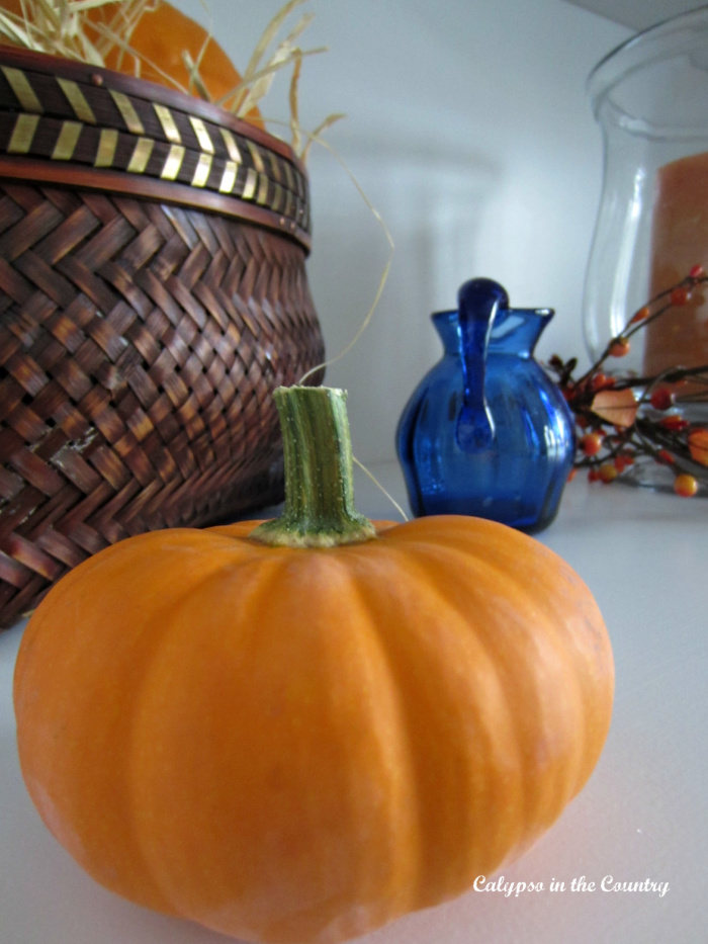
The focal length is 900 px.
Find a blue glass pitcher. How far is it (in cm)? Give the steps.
Location: (488, 418)
Endpoints: (485, 278), (488, 517)
Apparent span = sqrt((488 - 485)^2 + (517 - 278)^2) = 239 px
True span ≈ 8.2 cm
Depth = focal length * true span / apparent span = 900 * 8.2 / 239 = 30.9 cm
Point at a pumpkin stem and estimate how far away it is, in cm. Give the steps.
Location: (316, 472)
Endpoints: (314, 387), (318, 546)
Apparent span = sqrt((318 - 314)^2 + (546 - 387)^2) = 159 px
True span ≈ 3.2 cm
Depth = focal length * true span / apparent span = 900 * 3.2 / 159 = 18.1 cm
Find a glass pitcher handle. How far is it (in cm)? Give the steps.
Location: (475, 359)
Endpoints: (471, 450), (479, 278)
Apparent span = sqrt((479 - 471)^2 + (450 - 278)^2) = 172 px
True span ≈ 5.5 cm
Depth = focal length * true span / apparent span = 900 * 5.5 / 172 = 28.8 cm
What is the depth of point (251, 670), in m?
0.146
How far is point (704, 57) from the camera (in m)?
0.384
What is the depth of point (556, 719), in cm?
15.4
